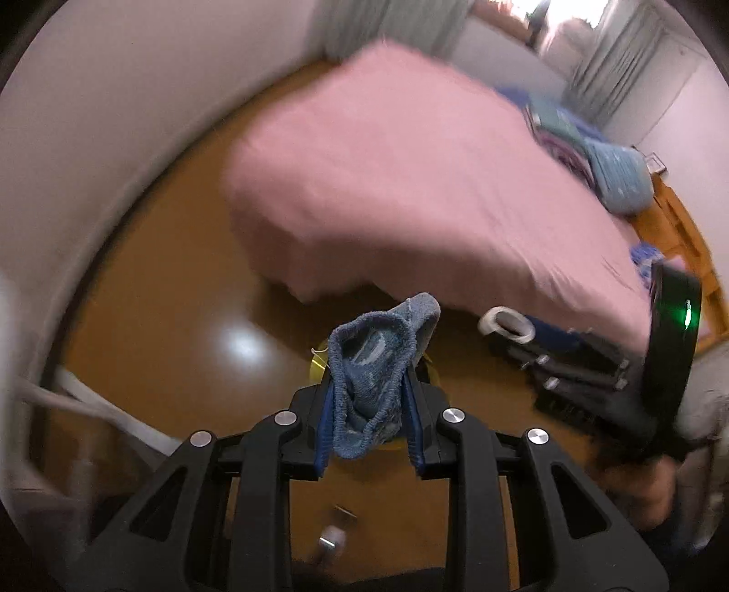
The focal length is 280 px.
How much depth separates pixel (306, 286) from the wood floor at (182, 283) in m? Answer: 0.142 metres
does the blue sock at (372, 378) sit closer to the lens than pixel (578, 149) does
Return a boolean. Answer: true
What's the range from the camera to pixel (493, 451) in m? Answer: 0.061 metres
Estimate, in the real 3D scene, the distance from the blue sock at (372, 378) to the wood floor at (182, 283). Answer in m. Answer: 0.828 metres
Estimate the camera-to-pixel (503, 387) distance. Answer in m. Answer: 0.868 metres
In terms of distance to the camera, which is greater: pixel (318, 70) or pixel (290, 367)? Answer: pixel (318, 70)
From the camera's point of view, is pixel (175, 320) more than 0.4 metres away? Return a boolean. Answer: true
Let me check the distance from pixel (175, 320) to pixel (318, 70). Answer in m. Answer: 2.189 metres
